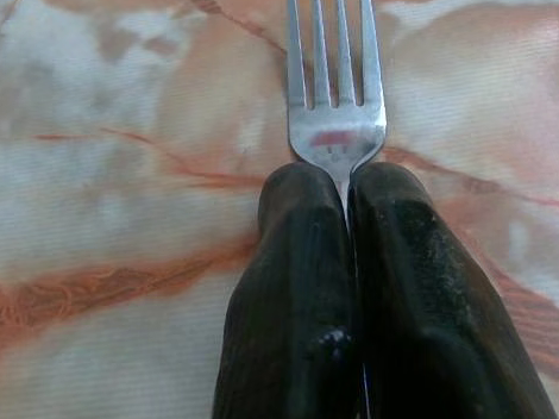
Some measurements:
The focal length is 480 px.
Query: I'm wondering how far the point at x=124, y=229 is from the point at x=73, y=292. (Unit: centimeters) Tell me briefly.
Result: Measured in 3D, the distance from the point at x=73, y=292 to the point at x=124, y=229 is 1.8 centimeters.
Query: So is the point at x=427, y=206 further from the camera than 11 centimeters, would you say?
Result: No.
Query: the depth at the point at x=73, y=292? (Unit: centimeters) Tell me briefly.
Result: In camera coordinates, the point at x=73, y=292 has a depth of 10.9 centimeters.
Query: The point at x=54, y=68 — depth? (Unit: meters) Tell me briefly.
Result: The z-distance from the camera to the point at x=54, y=68 is 0.144 meters.
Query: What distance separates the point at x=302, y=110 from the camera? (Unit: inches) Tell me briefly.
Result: In this image, the depth of the point at x=302, y=110 is roughly 4.7 inches.
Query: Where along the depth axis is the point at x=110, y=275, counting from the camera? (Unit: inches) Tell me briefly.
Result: From where the picture was taken, the point at x=110, y=275 is about 4.3 inches away.
